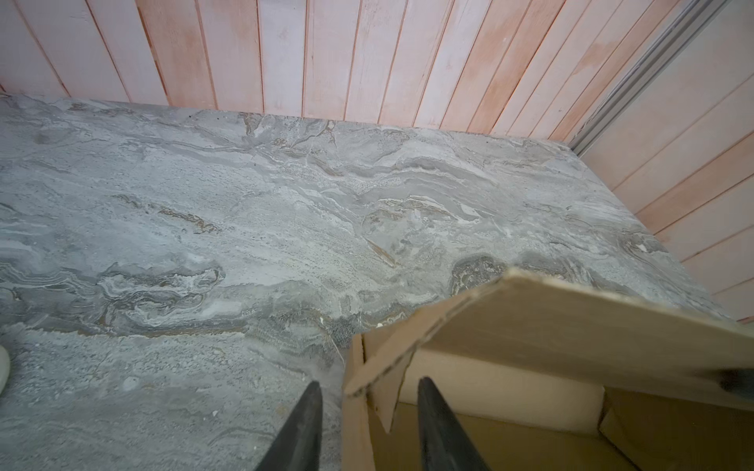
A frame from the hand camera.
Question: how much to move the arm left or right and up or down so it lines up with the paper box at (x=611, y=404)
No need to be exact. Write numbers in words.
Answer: Twenty-four centimetres to the right, sixteen centimetres down.

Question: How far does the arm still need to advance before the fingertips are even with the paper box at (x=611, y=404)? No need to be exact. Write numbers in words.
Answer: Ten centimetres.

